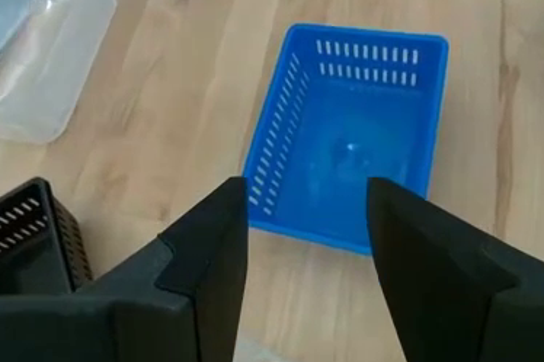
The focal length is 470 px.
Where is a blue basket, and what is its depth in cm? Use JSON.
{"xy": [354, 101], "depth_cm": 36.8}
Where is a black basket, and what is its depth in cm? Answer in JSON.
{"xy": [8, 253], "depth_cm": 37.7}
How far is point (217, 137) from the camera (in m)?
0.388
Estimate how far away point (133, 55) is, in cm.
45.0
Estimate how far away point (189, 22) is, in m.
0.451
